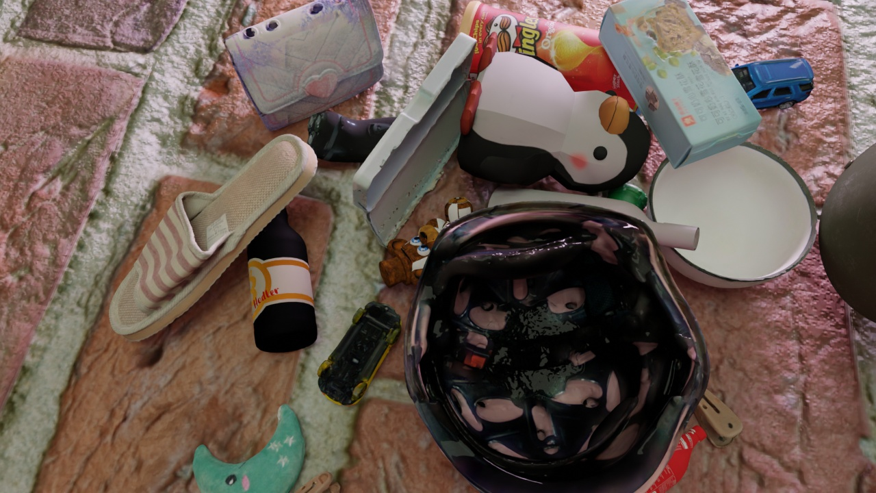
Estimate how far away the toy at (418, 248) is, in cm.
62.9
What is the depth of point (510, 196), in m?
0.574
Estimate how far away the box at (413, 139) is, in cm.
63.9
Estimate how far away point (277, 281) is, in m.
0.607
